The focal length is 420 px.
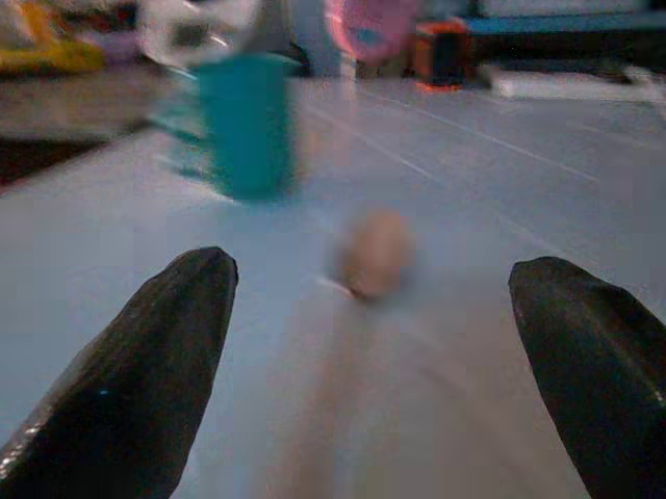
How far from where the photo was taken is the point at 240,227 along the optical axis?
278mm

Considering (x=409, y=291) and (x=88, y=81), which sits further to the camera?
(x=88, y=81)

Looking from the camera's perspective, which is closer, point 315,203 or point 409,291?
point 409,291

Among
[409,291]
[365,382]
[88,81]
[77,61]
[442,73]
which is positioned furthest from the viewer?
[77,61]

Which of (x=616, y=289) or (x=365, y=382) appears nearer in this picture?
(x=616, y=289)

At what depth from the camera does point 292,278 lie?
226mm

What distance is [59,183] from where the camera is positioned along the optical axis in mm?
358

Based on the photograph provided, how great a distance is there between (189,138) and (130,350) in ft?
0.787

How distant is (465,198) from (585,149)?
0.163m

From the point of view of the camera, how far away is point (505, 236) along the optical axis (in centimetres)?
25.4

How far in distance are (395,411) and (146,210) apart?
23.4 cm

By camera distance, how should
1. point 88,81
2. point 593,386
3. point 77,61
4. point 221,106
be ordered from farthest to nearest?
point 77,61, point 88,81, point 221,106, point 593,386

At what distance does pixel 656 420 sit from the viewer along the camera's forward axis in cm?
5.8

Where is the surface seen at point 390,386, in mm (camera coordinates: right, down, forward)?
(22, 56, 161)

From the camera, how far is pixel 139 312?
0.070 metres

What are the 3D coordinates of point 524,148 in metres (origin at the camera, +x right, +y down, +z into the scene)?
(0.177, -0.085, 0.388)

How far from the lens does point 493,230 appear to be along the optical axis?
0.261 meters

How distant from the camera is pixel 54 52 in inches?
35.76

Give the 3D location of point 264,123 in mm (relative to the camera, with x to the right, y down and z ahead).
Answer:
(-43, -74, 268)

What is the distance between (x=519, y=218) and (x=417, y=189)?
7.7 cm

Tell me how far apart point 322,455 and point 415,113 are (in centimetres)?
43.8

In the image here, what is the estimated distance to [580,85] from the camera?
0.520 m

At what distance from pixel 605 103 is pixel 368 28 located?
1.126ft
